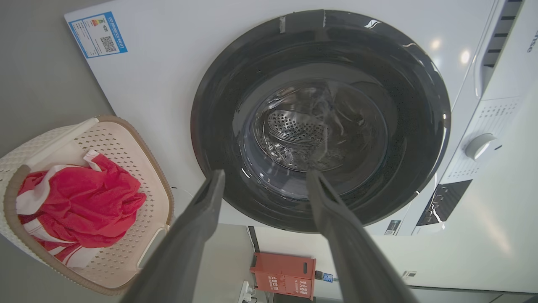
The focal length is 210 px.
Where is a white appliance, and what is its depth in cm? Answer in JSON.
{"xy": [150, 61], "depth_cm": 38.9}
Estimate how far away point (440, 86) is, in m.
0.299
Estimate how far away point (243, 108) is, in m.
0.407
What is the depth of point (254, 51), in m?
0.318
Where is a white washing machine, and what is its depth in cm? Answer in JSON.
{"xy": [170, 60], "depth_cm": 38.0}
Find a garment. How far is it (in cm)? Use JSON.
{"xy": [79, 202], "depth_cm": 36.4}
